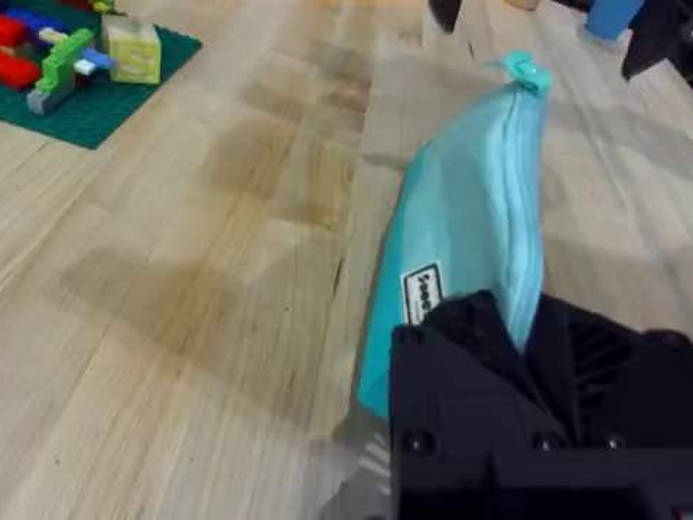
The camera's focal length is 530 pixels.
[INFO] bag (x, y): (x=465, y=230)
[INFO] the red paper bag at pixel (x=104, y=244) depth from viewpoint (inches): Not visible.
